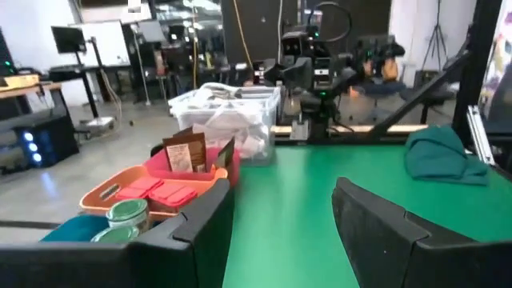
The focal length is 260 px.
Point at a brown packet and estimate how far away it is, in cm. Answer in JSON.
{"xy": [184, 146], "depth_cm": 53.4}
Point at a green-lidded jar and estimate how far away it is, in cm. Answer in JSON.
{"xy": [129, 212], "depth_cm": 31.1}
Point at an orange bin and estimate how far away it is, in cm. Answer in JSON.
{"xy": [98, 200], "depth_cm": 43.2}
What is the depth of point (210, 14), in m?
4.836
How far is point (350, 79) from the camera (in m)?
0.803
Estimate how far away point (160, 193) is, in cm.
39.9
